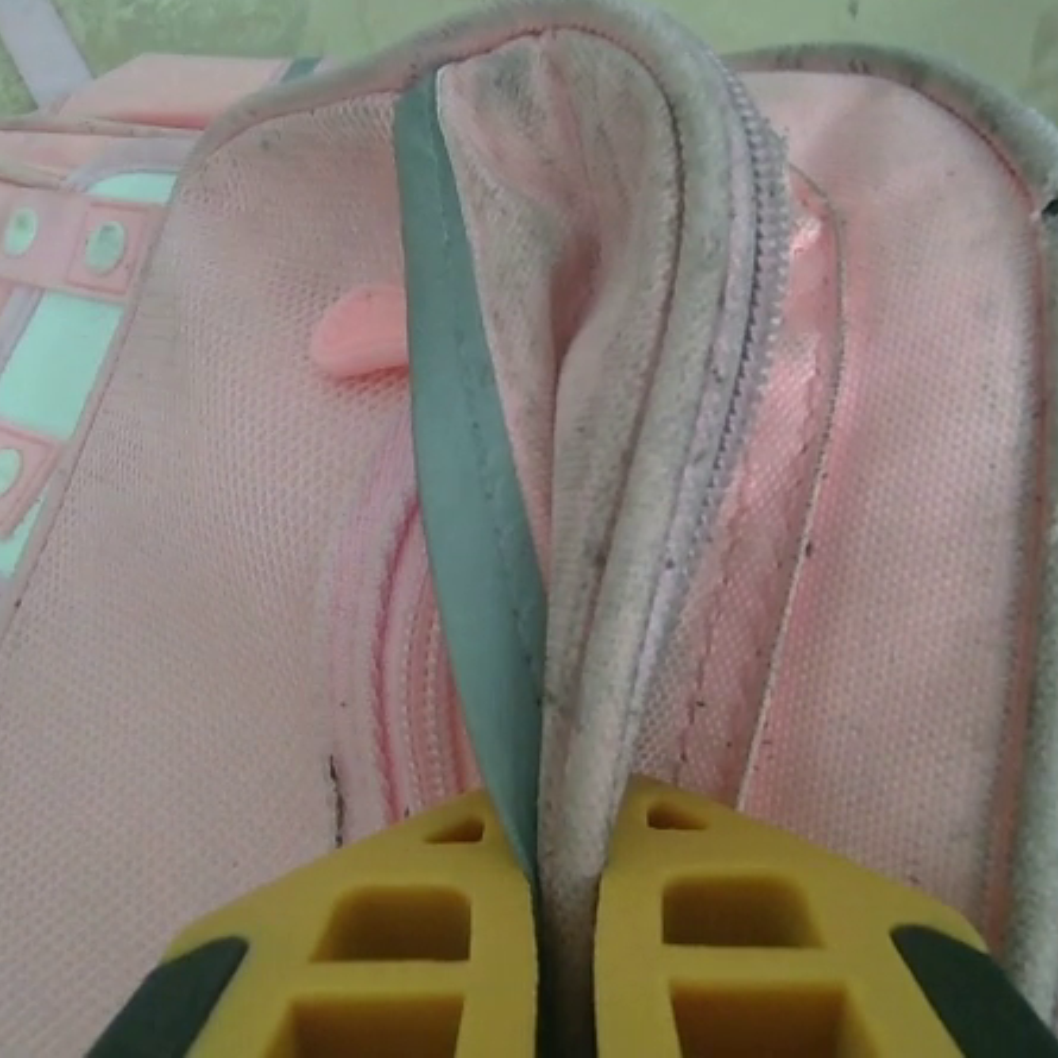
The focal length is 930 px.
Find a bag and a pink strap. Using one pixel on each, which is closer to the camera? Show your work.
Bag: at (669, 405), depth ≈ 8.3 cm
Pink strap: at (20, 5), depth ≈ 40.5 cm
Depths: 8.3 < 40.5
Answer: bag
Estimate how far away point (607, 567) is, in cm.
7.9
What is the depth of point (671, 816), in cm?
8.2
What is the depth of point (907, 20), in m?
0.415
